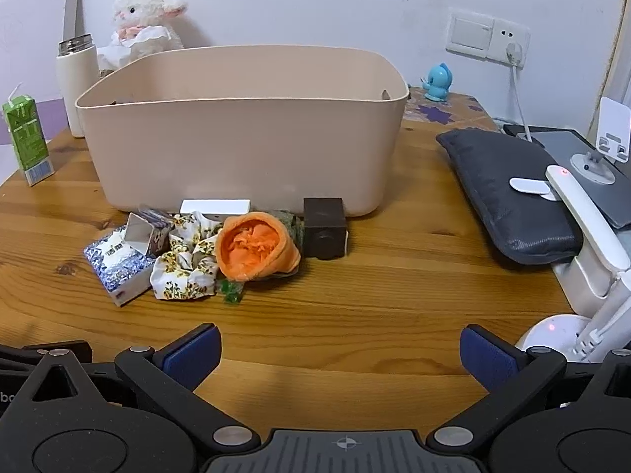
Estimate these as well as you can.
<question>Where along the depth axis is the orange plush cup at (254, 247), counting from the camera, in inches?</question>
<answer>approx. 10.2 in</answer>
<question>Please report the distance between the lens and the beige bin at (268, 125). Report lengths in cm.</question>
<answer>approx. 26.2 cm</answer>
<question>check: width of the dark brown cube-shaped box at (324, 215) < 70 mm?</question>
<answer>yes</answer>
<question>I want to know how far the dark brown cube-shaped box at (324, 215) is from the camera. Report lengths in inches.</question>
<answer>approx. 11.6 in</answer>
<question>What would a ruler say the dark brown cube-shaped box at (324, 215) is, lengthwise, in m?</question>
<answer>approx. 0.051 m</answer>
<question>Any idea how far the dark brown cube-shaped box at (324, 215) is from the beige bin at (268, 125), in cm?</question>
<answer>approx. 8.3 cm</answer>
